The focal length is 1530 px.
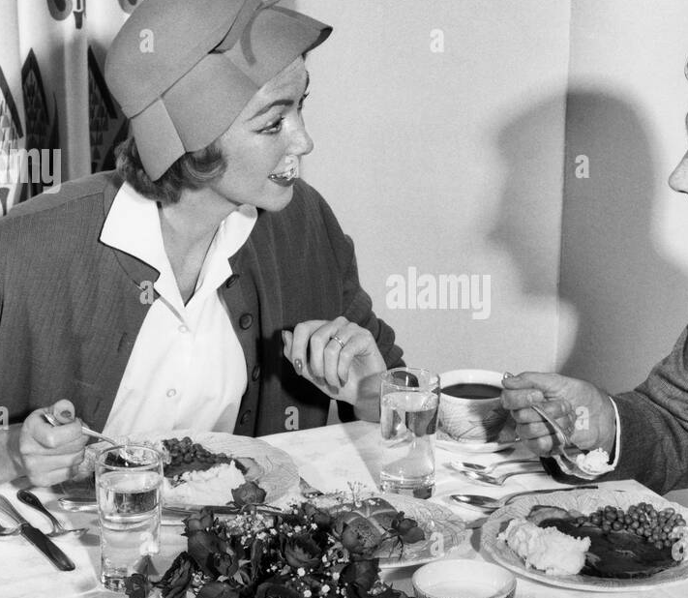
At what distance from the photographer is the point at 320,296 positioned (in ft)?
8.78

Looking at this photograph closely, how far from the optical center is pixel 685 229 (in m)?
3.68

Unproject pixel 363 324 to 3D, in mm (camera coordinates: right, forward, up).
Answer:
(34, 2694, -45)

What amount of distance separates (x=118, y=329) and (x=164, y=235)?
17cm

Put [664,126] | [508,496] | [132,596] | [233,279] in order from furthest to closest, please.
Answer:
[664,126] → [233,279] → [508,496] → [132,596]

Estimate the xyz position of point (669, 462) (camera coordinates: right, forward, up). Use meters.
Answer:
(0.50, 2.33, -0.25)

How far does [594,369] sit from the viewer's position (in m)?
3.96

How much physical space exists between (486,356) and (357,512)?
2.17m

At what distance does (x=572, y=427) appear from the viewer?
219cm

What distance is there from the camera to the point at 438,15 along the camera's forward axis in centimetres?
360

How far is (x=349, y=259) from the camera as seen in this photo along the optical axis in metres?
2.76

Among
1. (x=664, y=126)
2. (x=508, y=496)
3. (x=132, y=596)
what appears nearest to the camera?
(x=132, y=596)

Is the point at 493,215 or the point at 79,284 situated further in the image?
the point at 493,215

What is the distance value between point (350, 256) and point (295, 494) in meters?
0.78

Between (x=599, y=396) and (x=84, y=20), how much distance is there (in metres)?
1.31

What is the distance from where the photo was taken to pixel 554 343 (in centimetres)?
405

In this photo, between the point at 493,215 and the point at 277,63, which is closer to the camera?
the point at 277,63

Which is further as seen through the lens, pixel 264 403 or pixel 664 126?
pixel 664 126

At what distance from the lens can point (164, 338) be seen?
96.9 inches

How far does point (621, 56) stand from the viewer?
3.70 m

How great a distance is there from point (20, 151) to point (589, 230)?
61.3 inches

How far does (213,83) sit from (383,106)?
1312 millimetres

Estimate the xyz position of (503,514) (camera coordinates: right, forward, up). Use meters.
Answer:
(0.21, 1.99, -0.28)
